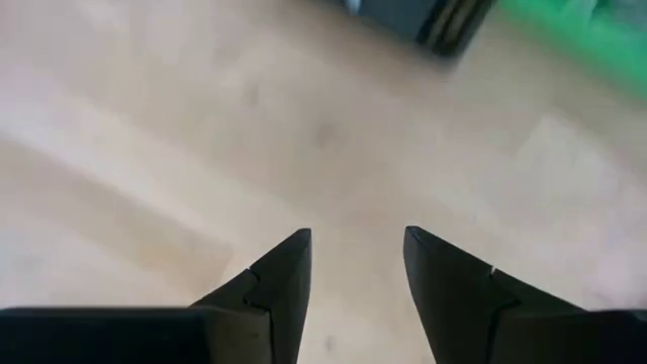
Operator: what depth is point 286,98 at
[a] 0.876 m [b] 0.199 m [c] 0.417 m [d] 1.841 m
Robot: [b]
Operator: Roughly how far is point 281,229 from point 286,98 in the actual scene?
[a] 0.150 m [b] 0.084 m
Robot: [b]
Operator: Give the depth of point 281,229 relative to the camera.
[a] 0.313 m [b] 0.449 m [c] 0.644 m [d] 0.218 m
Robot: [d]
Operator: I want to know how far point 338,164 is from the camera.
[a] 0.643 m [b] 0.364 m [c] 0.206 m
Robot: [c]
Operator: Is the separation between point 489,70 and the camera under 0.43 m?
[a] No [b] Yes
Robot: [b]
